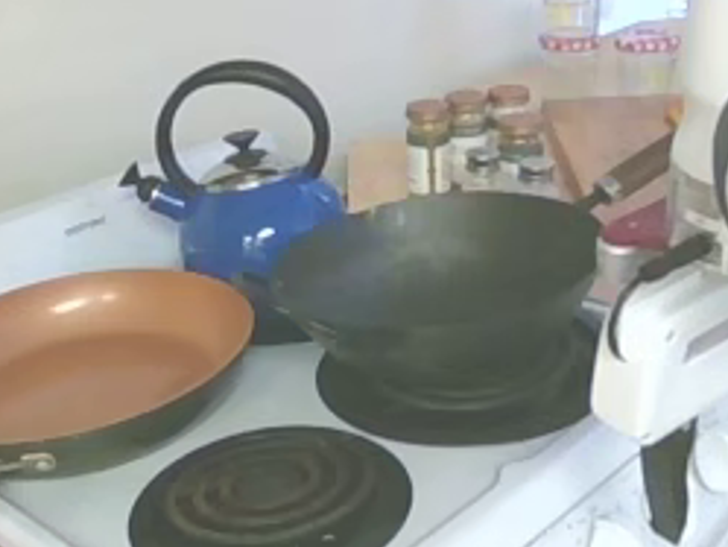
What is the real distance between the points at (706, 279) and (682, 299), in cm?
2.3
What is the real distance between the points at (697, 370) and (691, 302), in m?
0.044
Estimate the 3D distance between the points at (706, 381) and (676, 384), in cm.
2.5
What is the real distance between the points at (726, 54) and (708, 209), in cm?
8.0
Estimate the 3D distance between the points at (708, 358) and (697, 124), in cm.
12.1
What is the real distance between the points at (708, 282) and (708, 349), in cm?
3.7
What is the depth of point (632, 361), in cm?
55.9
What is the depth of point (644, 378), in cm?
55.6
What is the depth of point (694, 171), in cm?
56.0
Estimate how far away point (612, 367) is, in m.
0.571
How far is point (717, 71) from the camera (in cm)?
52.8
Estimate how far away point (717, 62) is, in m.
0.527
